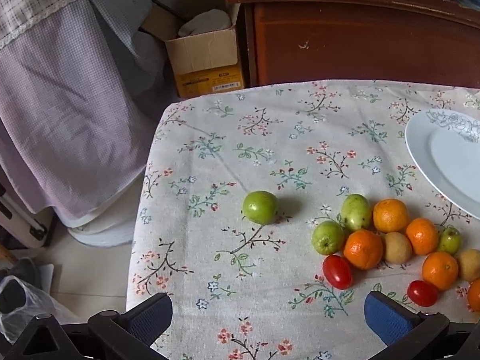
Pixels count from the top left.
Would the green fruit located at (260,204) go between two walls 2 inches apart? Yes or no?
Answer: yes
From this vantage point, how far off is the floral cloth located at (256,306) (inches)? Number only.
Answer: 8.6
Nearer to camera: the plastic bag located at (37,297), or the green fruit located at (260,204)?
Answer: green fruit
